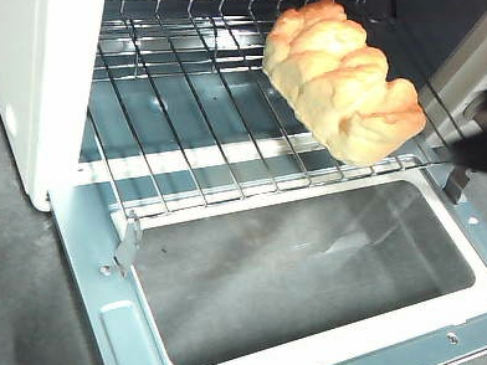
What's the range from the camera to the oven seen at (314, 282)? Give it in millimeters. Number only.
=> 392
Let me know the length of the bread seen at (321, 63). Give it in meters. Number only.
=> 0.118
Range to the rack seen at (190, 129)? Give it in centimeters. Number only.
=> 41.8
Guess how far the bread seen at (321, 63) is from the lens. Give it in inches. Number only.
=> 13.9
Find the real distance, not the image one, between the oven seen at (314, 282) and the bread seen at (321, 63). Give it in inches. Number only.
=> 5.7
